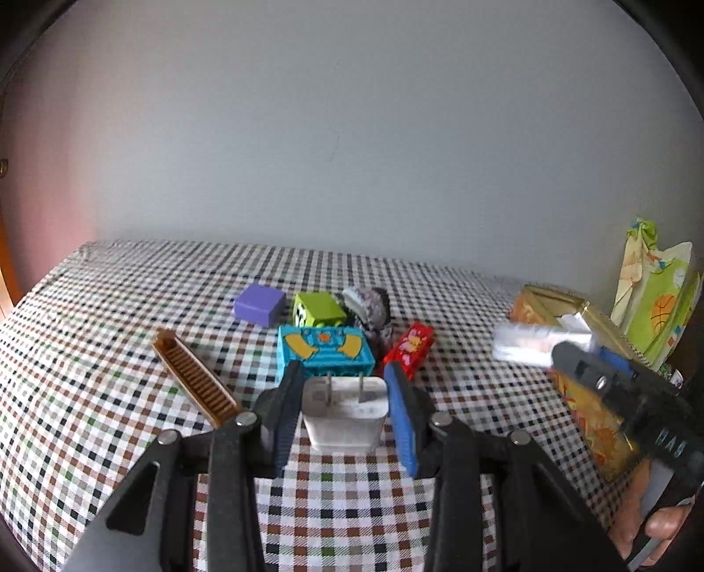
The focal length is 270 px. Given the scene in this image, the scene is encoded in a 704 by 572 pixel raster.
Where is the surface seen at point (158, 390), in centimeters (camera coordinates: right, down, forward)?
(-13.6, 6.4, 15.3)

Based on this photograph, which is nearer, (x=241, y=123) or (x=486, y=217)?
(x=241, y=123)

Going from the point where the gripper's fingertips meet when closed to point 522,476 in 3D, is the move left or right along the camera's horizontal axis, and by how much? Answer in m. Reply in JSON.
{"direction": "right", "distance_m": 0.044}

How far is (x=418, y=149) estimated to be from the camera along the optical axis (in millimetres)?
341

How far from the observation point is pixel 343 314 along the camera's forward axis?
0.21 metres

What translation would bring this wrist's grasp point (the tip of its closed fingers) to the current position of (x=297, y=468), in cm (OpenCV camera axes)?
(-2.8, 6.3, 0.5)

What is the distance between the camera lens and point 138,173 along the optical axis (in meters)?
0.30

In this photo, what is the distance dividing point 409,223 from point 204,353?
1.136 ft

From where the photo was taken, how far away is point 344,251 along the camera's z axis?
16.65 inches

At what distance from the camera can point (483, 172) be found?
363 millimetres

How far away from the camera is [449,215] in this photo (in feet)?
1.33

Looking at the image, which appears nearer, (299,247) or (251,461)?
(251,461)

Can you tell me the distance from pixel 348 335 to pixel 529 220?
460 mm

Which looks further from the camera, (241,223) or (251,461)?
(241,223)

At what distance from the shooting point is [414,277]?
0.38 meters

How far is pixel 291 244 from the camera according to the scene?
408 mm

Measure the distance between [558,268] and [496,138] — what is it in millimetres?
358

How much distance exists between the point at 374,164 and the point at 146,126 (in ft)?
1.19

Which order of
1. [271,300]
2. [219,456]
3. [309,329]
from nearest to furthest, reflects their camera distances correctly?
1. [219,456]
2. [309,329]
3. [271,300]

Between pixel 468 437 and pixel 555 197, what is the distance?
565 millimetres

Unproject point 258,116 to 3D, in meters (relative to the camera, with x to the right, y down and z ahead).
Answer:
(-0.120, -0.255, 0.291)

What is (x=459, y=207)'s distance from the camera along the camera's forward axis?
39.7cm

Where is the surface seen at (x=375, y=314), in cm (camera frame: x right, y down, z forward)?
(2.3, 0.9, 20.9)

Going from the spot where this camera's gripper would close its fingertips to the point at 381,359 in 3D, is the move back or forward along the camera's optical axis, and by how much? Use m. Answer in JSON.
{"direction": "forward", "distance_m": 0.069}

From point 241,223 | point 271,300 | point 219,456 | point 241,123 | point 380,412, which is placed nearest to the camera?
point 219,456

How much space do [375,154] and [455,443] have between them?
14.78 inches

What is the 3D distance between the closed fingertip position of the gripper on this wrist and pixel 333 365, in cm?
3.8
